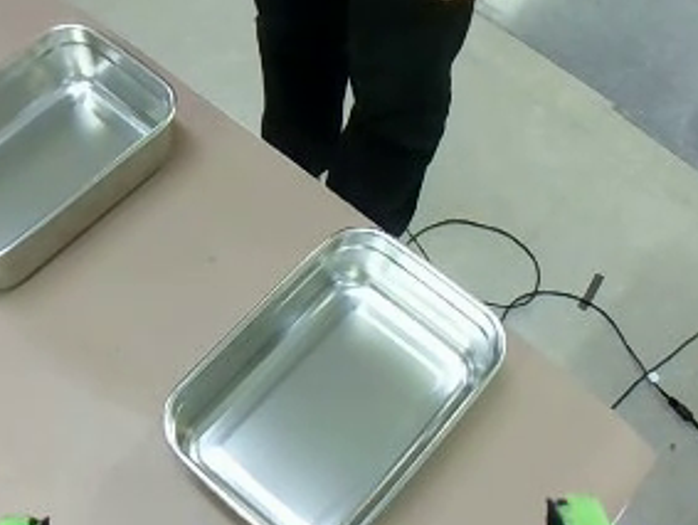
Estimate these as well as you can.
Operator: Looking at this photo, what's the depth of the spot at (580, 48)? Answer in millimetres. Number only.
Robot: 1994
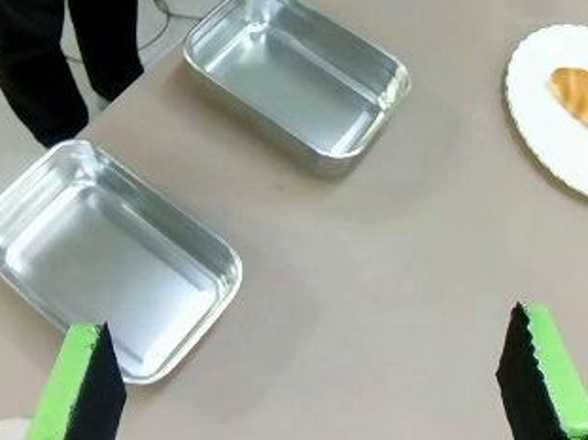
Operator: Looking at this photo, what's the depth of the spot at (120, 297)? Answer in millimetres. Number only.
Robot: 529
